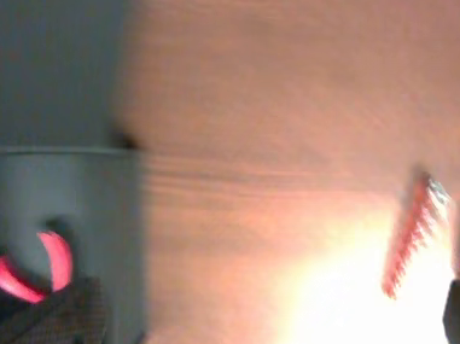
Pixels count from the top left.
1. please estimate depth for the container at [12, 122]
Round it. Tell me briefly.
Measured from the camera, the container at [12, 122] is 0.29m away.
2. Would lining up on the red pliers at [59, 261] mean heading right? Answer yes or no.
no
3. How far should you strafe to line up with the container at [12, 122]? Round it. Tell me briefly.
Taken left-right from the claw, the container at [12, 122] is located 0.19m to the left.
4. Quick one: depth of the red pliers at [59, 261]? Round it. Tell me briefly.
The range from the camera to the red pliers at [59, 261] is 0.36m.
